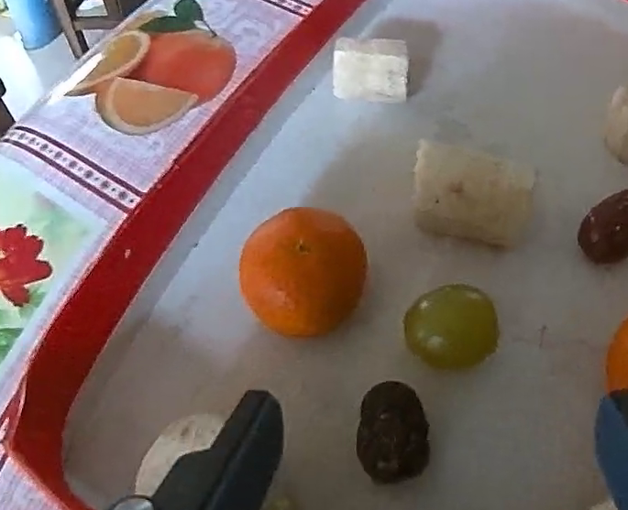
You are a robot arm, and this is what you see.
Q: Which of these two is further from the camera: the surface at column 269, row 165, the surface at column 406, row 404? Answer in a sentence.
A: Of the surface at column 269, row 165 and the surface at column 406, row 404, the one with the larger depth is the surface at column 269, row 165.
Q: Estimate the distance from the camera to the surface at column 56, row 320. [meters] No need to be exact. Answer in a sentence.
A: Looking through the camera, the surface at column 56, row 320 is about 0.14 m away.
Q: Which sits in front relative to the camera, the surface at column 555, row 401 or the surface at column 463, row 53? Answer in a sentence.
A: In the comparison between the surface at column 555, row 401 and the surface at column 463, row 53, the closer to the camera is the surface at column 555, row 401.
Q: The surface at column 347, row 73 or the surface at column 605, row 220: which one is farther away from the camera? Answer in a sentence.
A: Between the surface at column 347, row 73 and the surface at column 605, row 220, the one lying at greater depth is the surface at column 347, row 73.
